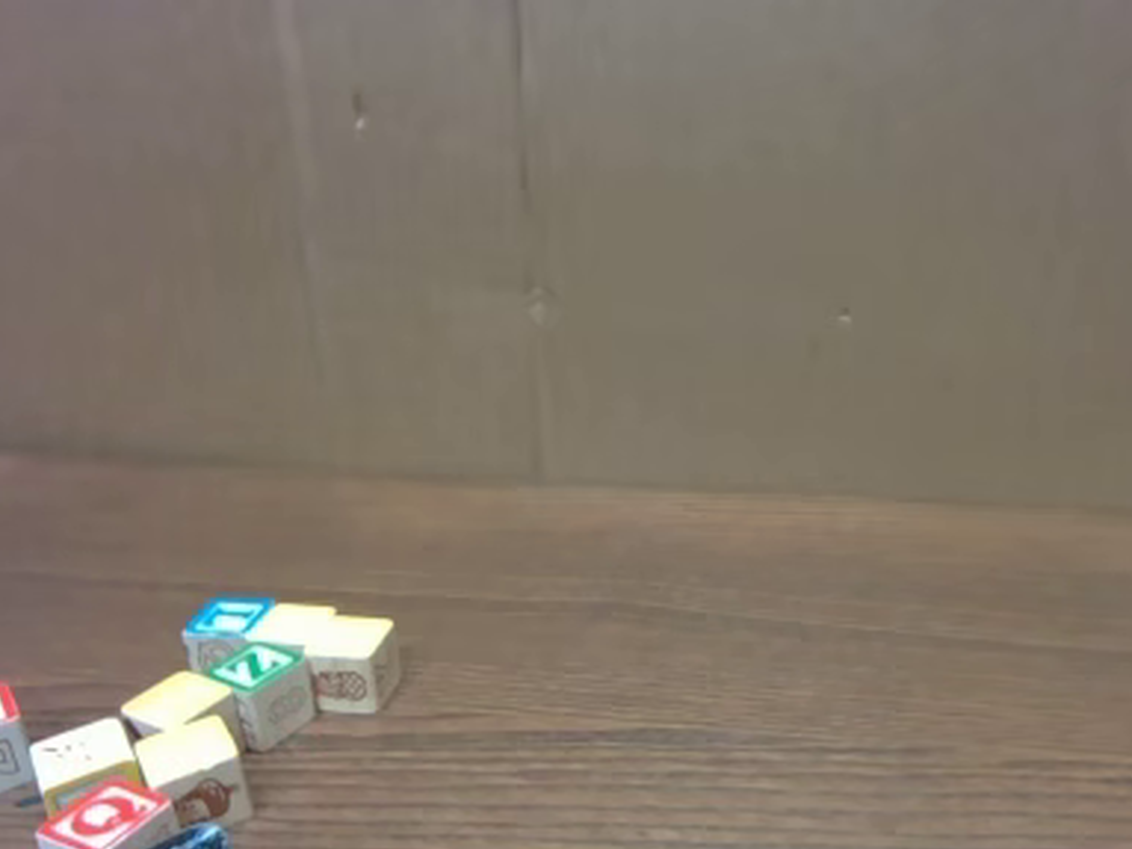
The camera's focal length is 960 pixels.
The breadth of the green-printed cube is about 3.0 centimetres.
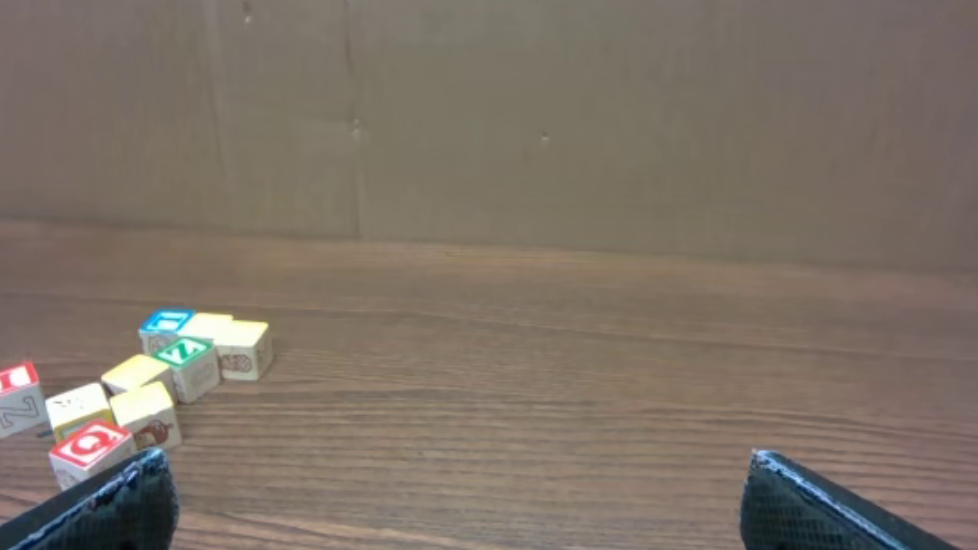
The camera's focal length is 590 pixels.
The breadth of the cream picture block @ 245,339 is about 3.7 centimetres.
